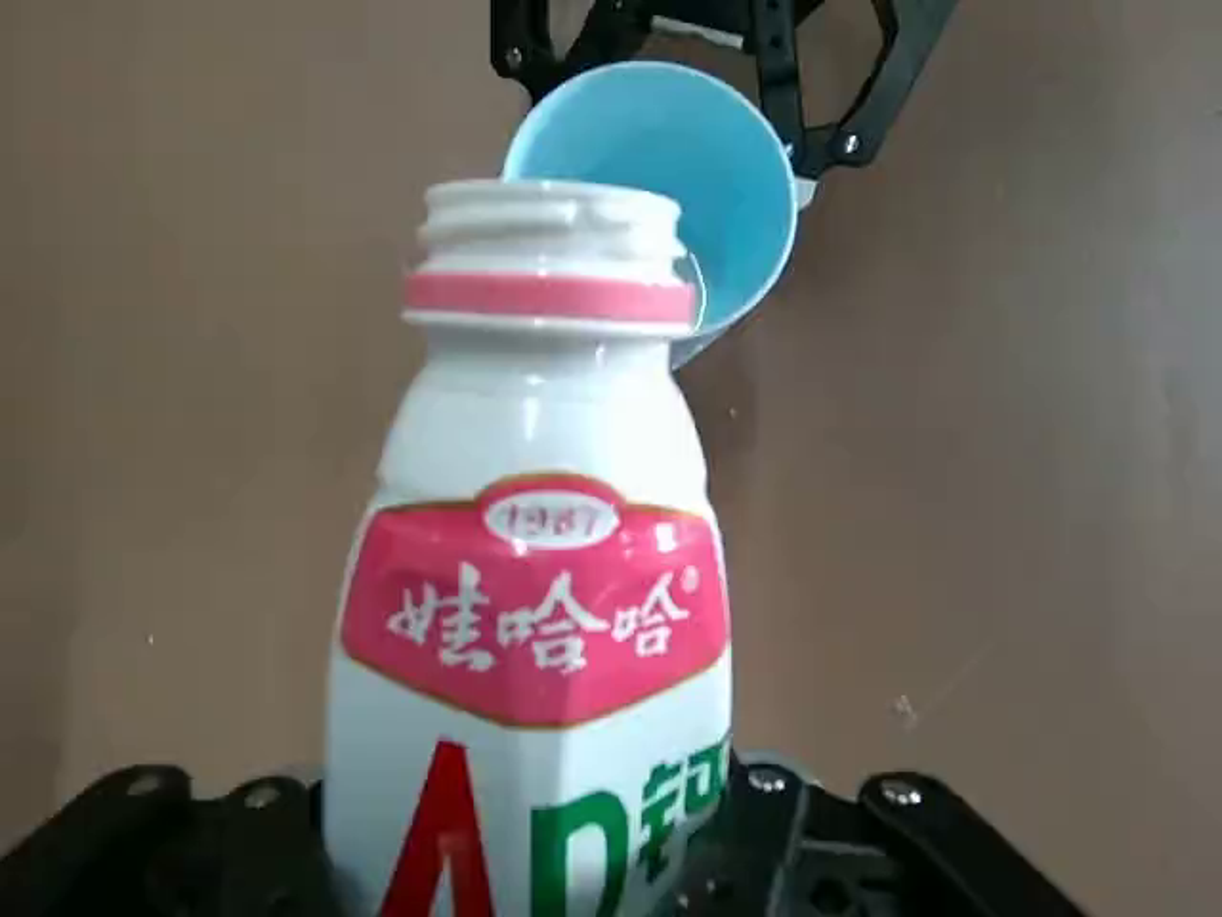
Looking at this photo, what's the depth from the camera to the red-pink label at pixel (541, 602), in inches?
~3.3 in.
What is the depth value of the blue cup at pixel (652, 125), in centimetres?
~21.1 cm.
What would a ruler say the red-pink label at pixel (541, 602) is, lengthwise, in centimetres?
~4.9 cm.
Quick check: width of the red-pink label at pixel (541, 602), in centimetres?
~2.8 cm.
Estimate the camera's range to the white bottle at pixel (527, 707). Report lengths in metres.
~0.084 m.
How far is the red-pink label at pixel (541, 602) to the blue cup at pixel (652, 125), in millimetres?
~171 mm.
